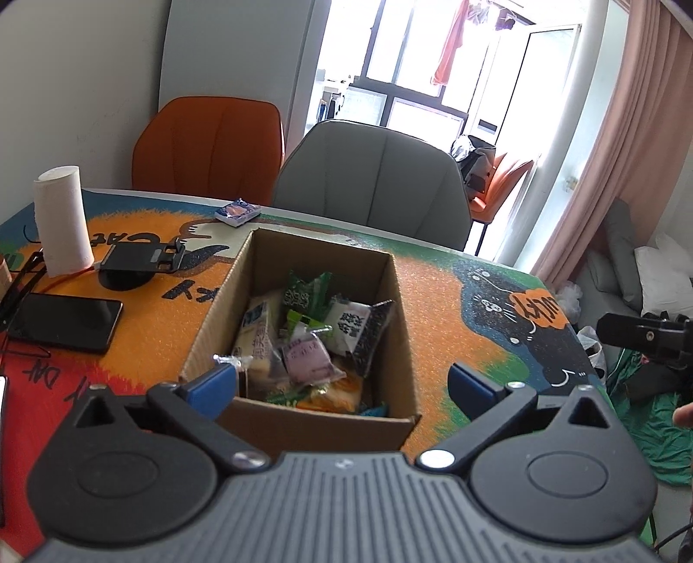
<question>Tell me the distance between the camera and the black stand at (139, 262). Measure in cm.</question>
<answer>35.0 centimetres.</answer>
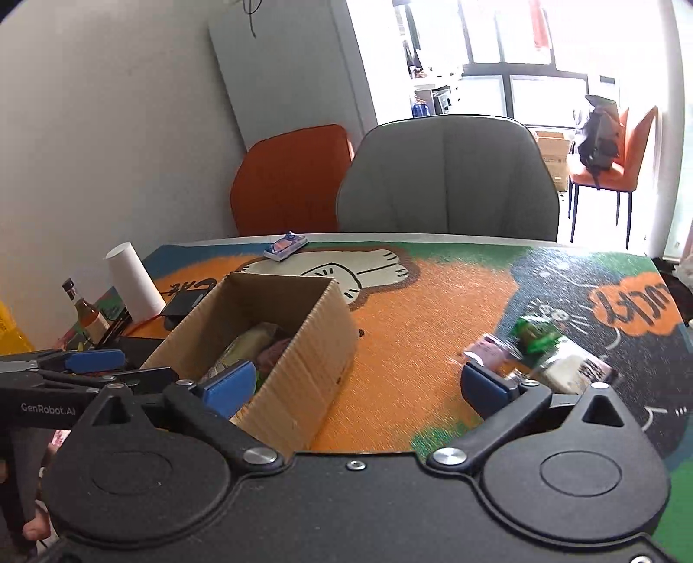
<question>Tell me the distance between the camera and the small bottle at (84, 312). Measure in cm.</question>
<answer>45.2 centimetres.</answer>
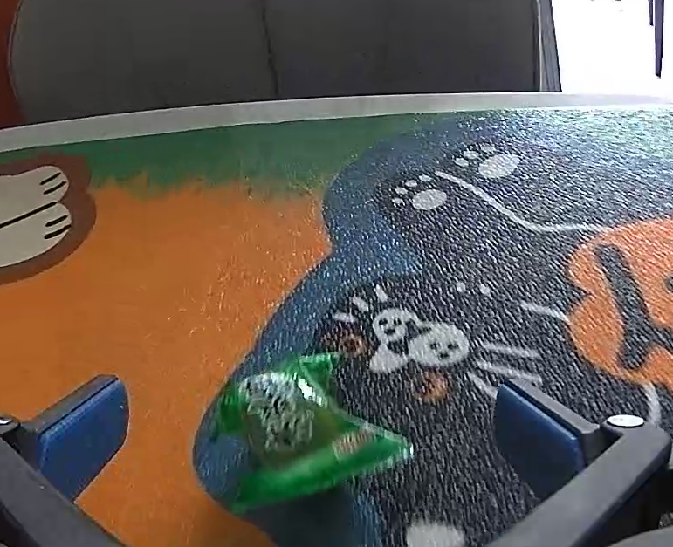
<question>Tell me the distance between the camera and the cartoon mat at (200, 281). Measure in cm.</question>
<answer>28.2 centimetres.</answer>
